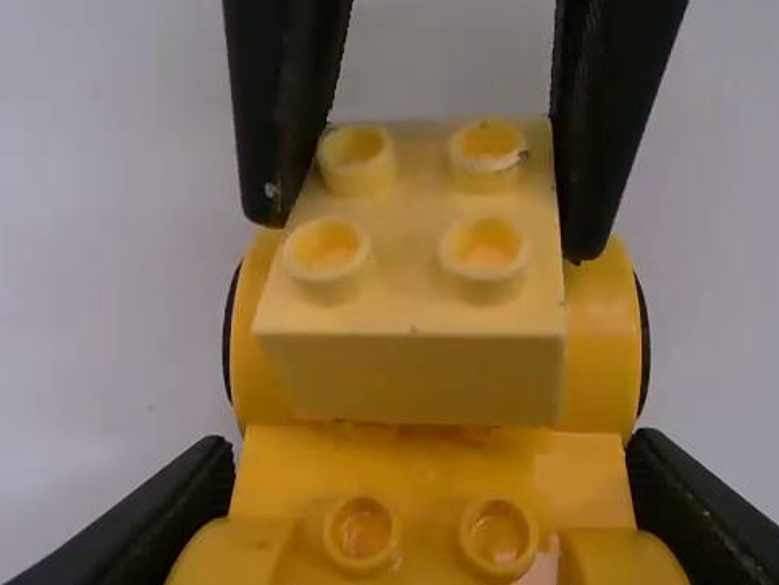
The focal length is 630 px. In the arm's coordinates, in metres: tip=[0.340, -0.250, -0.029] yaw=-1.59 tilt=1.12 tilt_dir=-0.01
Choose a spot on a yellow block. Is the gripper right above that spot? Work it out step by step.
Yellow block: pixel (409, 307)
Going straight down, the gripper lands at: (429, 469)
Gap right in the picture ≈ -0.001 m
Gap up in the picture ≈ 0.004 m
Picture right, in the arm's axes = (cos(yaw), sin(yaw)) = (cos(-1.59), sin(-1.59)) = (-0.019, -1.000)
Picture up, in the arm's axes = (-sin(yaw), cos(yaw)) = (1.000, -0.019)
Move = gap right · picture right + gap up · picture up = -0.001 · (-0.019, -1.000) + 0.004 · (1.000, -0.019) = (0.004, 0.001) m
New position = tip + move = (0.340, -0.250) + (0.004, 0.001) = (0.344, -0.249) m
Length of the move = √(0.004² + 0.001²) = 0.004 m
Lined up (within 0.02 m)? 0.004 < 0.02, so yes
